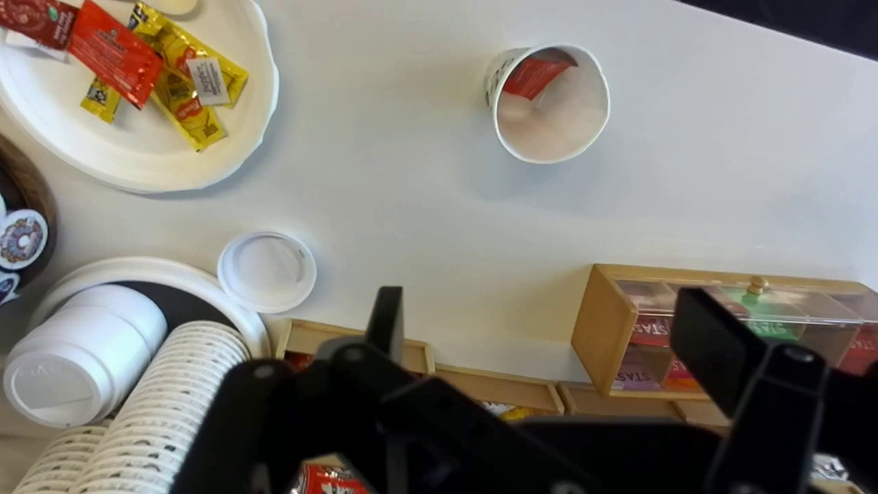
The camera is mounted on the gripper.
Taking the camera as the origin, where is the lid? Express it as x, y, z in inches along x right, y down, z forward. (-6.9, 0.9, 20.0)
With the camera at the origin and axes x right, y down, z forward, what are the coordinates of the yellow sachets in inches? (-8.0, -6.4, 16.3)
